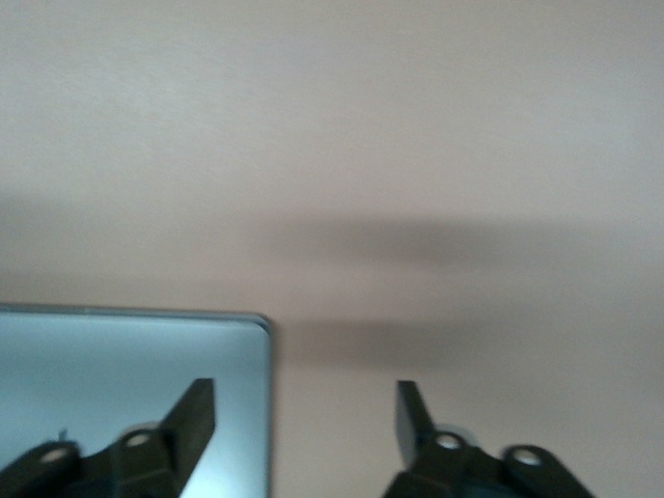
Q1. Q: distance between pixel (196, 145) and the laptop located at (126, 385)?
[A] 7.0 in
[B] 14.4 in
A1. A

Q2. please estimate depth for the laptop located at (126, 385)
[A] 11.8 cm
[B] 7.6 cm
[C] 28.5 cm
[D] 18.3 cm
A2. C

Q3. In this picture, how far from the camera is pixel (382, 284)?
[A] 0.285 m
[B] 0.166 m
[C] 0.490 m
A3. A

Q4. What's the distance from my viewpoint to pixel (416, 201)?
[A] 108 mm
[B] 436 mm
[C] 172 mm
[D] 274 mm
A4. D

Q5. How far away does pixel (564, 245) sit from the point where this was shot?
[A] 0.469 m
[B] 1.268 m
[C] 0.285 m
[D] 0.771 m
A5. C

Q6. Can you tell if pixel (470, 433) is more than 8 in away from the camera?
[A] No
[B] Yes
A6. B

